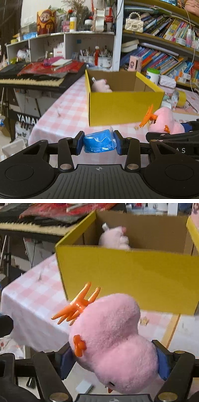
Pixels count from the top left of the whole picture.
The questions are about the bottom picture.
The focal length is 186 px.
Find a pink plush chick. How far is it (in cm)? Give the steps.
Location: (112, 338)
Edge pixels: (81, 365), (146, 339)
Size in the image = √((146 - 81)² + (365 - 339)²) = 70 px
Physical size ≈ 4.6 cm
Distance = focal length × physical size / size in the image = 186 × 4.6 / 70 = 12.2 cm
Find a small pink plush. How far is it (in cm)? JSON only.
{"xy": [114, 236], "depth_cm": 40.1}
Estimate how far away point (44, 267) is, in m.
0.447
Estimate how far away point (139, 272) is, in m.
0.270
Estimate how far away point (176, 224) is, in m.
0.399
